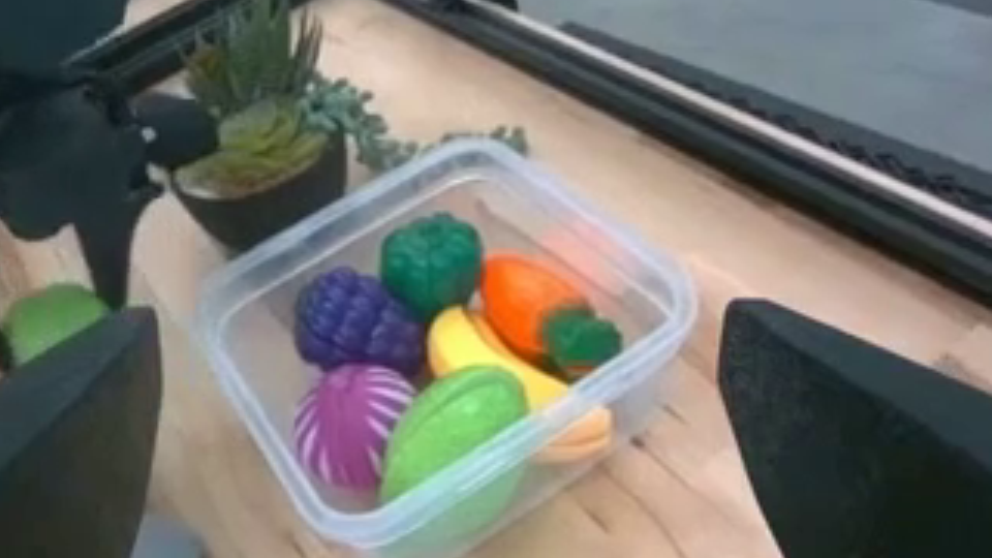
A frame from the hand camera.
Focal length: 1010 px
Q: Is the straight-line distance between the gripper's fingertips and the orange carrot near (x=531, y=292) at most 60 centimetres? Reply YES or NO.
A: YES
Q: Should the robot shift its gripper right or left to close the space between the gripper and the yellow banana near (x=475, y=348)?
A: right
